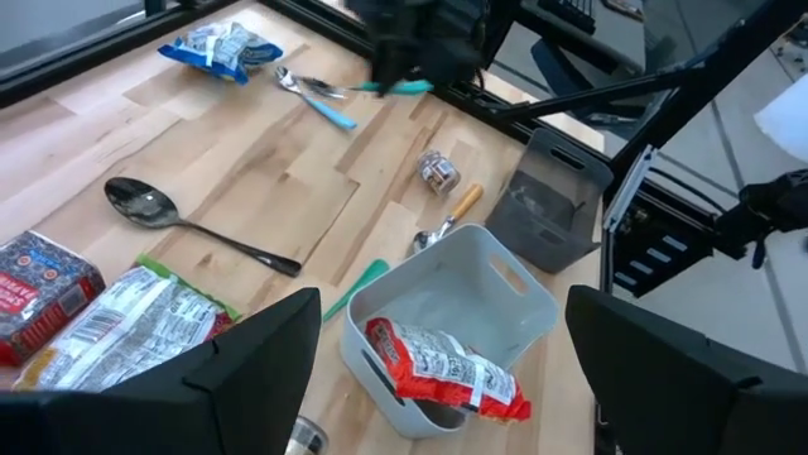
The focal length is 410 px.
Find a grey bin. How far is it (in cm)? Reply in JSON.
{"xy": [539, 221], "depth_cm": 50.7}
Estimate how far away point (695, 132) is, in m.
3.233
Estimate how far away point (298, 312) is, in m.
0.089
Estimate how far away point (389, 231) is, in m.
0.507
